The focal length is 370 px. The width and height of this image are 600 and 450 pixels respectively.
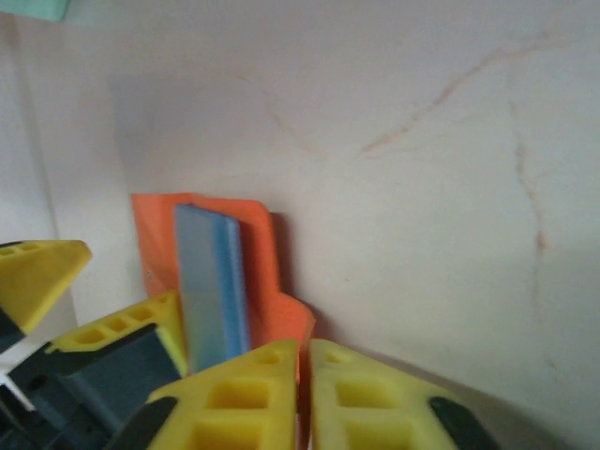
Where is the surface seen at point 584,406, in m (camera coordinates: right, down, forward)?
(0.051, 0.032, 0.066)

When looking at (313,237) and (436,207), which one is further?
(313,237)

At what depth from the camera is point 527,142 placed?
0.07 metres

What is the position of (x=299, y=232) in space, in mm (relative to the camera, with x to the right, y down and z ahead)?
(0, 3, 119)

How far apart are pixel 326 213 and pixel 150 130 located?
141 mm

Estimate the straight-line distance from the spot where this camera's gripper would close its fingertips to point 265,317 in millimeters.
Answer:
39

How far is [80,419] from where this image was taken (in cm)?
13.7

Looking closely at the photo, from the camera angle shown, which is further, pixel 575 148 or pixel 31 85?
pixel 31 85

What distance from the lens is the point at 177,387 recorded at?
0.07 m

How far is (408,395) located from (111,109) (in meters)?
0.27

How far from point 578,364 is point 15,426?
0.596 ft

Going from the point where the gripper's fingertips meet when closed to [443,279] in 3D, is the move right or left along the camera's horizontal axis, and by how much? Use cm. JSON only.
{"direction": "right", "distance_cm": 3.1}

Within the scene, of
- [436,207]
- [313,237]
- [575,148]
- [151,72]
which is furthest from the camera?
[151,72]

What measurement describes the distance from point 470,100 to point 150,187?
0.19m

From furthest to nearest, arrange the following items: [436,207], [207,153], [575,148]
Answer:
[207,153], [436,207], [575,148]

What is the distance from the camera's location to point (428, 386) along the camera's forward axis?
0.07 m

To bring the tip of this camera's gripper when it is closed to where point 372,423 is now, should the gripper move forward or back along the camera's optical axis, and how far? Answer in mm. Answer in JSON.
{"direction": "back", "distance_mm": 35}

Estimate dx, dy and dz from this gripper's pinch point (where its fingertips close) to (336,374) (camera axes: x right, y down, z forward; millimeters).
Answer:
(6, -4, -22)

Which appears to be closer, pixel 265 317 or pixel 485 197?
pixel 485 197

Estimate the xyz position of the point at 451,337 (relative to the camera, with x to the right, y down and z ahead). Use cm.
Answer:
(3.5, 2.6, 8.4)

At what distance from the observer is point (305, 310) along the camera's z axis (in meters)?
0.12

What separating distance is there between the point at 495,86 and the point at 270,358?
7.1 cm

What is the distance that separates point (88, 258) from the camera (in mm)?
246

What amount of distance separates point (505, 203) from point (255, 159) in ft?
0.28

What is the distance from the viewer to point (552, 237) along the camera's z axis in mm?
65

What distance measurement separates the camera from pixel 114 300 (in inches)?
13.78

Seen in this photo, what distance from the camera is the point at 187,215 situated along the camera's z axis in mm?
151
